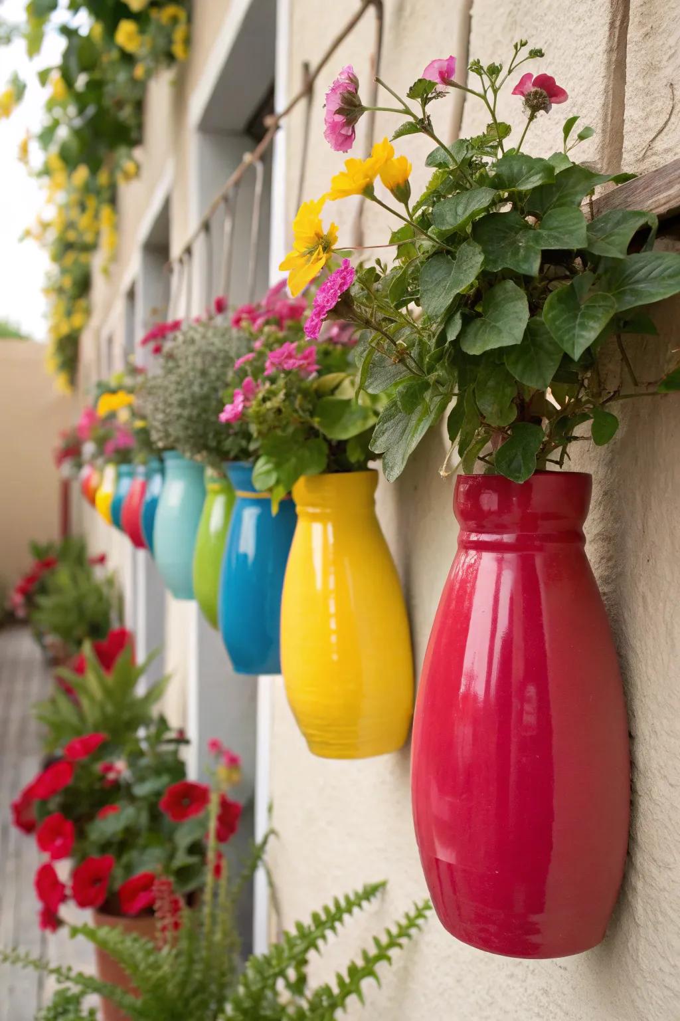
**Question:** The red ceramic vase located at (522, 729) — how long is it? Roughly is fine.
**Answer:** It's 285 millimetres long.

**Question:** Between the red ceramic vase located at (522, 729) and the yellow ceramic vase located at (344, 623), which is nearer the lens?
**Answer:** Looks like the red ceramic vase.

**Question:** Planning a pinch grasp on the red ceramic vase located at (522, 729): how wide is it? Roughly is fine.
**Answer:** My estimate is 126 millimetres.

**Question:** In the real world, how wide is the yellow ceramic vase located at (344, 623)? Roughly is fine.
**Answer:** I'd say 99 millimetres.

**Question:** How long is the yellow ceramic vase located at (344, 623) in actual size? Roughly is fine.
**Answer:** I make the yellow ceramic vase located at (344, 623) about 224 millimetres.

